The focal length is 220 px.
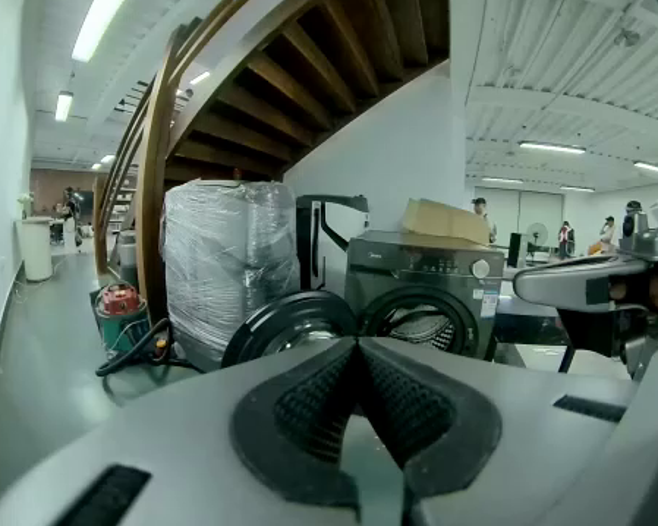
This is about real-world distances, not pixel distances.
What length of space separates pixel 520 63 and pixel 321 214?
2532 millimetres

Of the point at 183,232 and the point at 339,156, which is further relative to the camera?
the point at 339,156

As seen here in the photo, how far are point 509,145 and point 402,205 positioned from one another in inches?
134.95

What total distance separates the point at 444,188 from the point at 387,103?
0.974 m

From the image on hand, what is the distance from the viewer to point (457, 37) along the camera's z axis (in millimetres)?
981

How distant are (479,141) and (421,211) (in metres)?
3.620

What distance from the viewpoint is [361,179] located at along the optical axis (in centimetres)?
194.4

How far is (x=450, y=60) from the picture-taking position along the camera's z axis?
126.5cm

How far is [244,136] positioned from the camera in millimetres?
1526

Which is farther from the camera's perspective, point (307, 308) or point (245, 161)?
point (245, 161)

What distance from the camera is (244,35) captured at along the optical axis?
82.5cm

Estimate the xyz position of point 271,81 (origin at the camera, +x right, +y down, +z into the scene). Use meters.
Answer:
(-0.387, -1.115, 1.100)

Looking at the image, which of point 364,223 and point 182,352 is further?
point 364,223

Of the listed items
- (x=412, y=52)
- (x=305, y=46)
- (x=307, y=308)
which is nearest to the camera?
(x=307, y=308)

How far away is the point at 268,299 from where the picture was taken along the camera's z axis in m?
1.109

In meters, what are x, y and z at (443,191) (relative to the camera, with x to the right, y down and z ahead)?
(1.003, -0.617, 1.722)

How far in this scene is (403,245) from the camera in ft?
2.478

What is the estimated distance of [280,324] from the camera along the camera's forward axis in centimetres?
62.0

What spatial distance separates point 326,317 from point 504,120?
153.75 inches

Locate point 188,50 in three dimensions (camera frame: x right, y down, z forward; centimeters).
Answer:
(-98.1, -134.1, 94.3)

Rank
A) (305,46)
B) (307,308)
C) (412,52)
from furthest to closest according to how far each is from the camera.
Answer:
(412,52)
(305,46)
(307,308)

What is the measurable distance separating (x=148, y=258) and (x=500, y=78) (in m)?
3.682

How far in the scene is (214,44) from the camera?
0.961m
